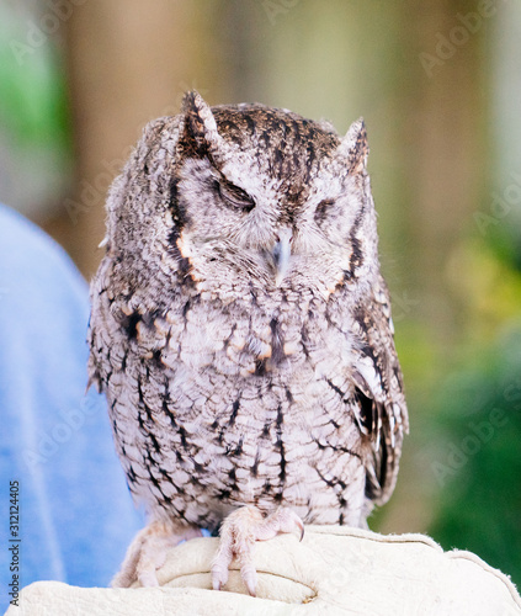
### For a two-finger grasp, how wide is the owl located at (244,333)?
Around 11.2 cm

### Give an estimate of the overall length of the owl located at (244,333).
Around 18.0 cm

